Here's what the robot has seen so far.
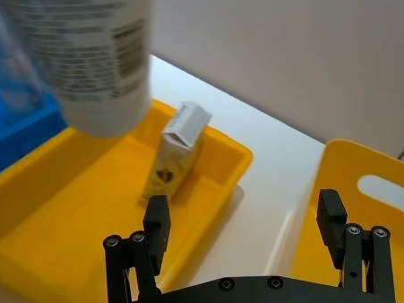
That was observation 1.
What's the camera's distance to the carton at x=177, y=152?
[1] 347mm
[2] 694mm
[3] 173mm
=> 1
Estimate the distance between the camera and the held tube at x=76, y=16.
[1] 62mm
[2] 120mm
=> 2
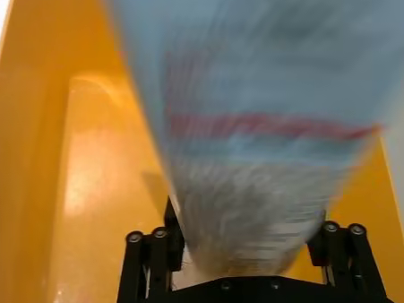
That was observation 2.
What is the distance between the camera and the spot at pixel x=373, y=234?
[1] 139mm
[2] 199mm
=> 2
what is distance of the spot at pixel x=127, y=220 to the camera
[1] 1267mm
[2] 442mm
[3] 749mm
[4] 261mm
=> 4
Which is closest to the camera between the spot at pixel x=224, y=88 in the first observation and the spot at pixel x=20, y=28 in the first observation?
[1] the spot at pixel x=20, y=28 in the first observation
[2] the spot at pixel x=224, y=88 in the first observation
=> 1
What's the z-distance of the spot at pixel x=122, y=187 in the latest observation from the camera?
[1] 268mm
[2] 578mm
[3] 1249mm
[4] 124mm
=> 1
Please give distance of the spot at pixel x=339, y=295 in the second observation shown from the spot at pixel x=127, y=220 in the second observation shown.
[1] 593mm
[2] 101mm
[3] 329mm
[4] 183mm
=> 4
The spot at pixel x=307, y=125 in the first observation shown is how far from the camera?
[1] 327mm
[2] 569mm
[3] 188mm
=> 2
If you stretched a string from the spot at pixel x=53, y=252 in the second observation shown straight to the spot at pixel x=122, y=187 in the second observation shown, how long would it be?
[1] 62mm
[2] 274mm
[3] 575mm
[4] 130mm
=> 1
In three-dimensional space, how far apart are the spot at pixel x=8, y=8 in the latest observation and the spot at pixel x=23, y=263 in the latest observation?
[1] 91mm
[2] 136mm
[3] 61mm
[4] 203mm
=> 2
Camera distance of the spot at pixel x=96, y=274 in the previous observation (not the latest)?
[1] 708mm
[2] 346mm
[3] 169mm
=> 2
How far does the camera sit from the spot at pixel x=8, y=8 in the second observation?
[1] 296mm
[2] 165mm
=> 2
